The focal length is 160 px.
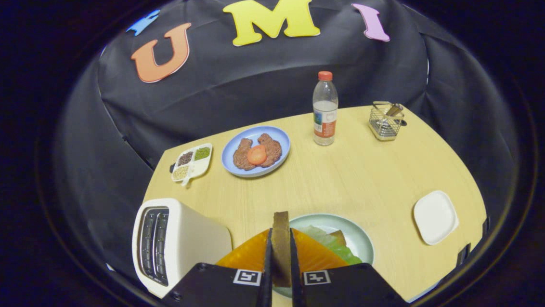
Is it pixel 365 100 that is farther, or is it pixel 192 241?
pixel 365 100

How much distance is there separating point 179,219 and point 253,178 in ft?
0.829

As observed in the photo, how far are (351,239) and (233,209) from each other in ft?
0.870

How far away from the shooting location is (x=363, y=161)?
361 mm

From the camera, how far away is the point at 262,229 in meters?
0.280

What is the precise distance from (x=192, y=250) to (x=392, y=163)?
1.589ft

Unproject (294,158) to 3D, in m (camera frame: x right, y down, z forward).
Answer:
(0.060, 0.015, 0.423)

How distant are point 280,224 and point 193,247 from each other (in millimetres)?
127

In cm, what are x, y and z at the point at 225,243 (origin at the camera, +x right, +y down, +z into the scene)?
(-9.0, 18.3, 22.5)

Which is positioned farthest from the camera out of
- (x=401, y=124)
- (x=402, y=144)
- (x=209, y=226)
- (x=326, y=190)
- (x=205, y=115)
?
(x=205, y=115)

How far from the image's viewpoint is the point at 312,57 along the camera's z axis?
1.697 feet

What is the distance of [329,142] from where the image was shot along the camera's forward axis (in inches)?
16.74

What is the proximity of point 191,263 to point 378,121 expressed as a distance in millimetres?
579

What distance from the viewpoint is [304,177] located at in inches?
14.47

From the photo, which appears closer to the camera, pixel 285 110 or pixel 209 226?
pixel 209 226

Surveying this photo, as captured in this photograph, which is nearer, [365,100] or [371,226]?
[371,226]

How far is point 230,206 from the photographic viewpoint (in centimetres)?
34.0

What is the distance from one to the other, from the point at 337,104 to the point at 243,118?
0.458 meters

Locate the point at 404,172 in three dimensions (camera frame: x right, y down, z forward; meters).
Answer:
(0.347, 0.050, 0.295)

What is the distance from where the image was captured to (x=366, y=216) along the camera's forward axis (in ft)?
0.808

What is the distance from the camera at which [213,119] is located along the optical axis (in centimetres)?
66.6

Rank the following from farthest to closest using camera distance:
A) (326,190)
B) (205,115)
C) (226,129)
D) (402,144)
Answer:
(226,129), (205,115), (402,144), (326,190)

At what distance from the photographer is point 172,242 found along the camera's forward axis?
12.6cm
